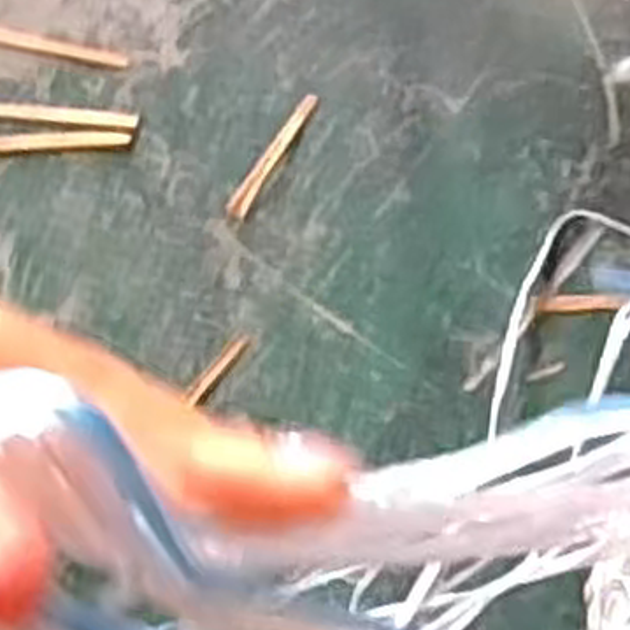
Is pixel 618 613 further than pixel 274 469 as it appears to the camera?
Yes

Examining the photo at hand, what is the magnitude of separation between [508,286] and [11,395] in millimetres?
753

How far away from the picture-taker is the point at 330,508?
203 mm

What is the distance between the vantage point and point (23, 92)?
36.28 inches

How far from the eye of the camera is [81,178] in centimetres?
90.9

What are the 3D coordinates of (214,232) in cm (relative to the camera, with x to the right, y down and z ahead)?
(-7.0, -5.8, 90.8)

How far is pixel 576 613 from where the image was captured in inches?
33.79

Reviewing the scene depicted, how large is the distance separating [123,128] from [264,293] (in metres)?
0.155

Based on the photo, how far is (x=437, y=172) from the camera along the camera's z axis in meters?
0.932

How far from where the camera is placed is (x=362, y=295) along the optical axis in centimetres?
90.6

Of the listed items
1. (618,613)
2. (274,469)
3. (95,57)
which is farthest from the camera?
(95,57)

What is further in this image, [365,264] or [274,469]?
[365,264]

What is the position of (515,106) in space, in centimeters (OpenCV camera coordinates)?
(14.4, -15.1, 94.2)

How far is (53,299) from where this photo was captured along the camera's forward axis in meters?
0.887

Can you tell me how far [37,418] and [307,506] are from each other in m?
0.045

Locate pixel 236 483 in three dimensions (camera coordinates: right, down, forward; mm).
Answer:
(-12, 25, 200)

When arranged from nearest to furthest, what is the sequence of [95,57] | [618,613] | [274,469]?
[274,469], [618,613], [95,57]

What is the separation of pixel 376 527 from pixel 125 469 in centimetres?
8.7

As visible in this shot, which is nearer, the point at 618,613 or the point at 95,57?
the point at 618,613

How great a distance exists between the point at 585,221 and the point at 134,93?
33.1 centimetres

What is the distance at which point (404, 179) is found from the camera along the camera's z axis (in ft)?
3.049

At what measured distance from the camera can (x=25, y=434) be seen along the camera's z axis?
0.180 m

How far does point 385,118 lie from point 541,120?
0.366 feet
